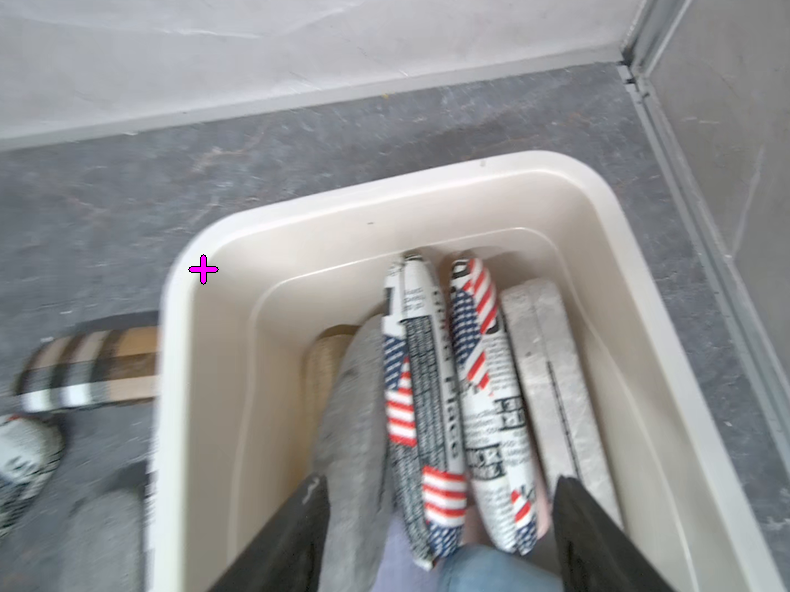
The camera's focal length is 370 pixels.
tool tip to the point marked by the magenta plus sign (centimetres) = 15.7
